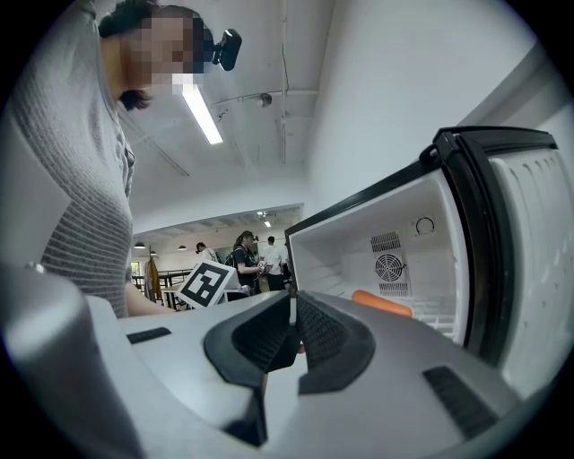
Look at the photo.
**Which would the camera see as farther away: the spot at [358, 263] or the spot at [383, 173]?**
The spot at [383, 173]

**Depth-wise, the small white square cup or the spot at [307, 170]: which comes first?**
No small white square cup in this image

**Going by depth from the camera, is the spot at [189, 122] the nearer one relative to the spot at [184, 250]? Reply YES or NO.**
YES

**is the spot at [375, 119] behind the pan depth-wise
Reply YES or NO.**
Not in view

